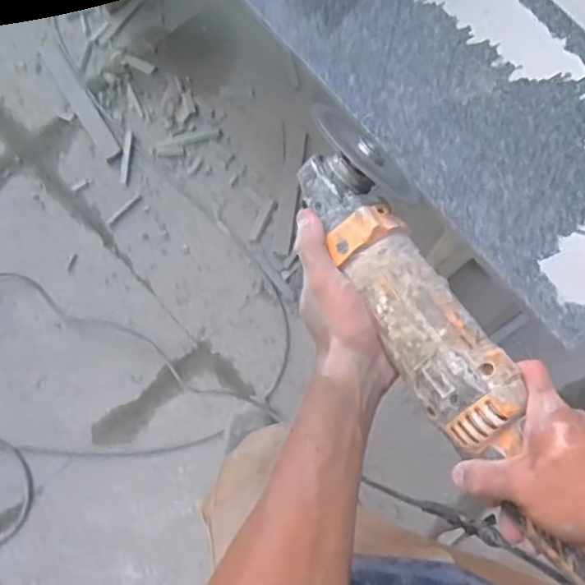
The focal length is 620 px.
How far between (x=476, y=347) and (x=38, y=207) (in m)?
1.058

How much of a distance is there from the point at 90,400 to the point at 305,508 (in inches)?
35.68

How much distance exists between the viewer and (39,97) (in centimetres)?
127.6

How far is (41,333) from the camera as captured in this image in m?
1.183

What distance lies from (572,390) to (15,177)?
3.830ft

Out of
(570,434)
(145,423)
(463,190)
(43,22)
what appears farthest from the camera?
(43,22)

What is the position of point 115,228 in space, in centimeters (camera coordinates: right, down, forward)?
(-35.5, -12.8, 124.6)

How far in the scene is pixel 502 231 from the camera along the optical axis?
489mm

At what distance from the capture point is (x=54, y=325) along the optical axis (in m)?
1.190

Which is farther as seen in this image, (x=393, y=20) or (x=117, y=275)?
(x=117, y=275)

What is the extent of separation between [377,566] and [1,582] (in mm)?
919

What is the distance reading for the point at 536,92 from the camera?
0.516 meters

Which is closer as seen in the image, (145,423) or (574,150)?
(574,150)

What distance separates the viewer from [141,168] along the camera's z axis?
125.4 centimetres

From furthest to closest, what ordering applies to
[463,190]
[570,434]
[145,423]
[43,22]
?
[43,22] > [145,423] > [463,190] > [570,434]

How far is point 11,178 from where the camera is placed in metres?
1.241

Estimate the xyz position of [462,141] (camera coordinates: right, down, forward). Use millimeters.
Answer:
(139, -123, 507)

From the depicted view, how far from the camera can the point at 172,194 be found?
125.4 centimetres

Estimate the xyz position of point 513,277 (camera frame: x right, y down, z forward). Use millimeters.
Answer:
(172, -12, 482)

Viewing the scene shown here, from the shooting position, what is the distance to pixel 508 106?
513 millimetres

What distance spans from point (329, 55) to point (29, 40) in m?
1.019

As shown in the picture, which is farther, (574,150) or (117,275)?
(117,275)
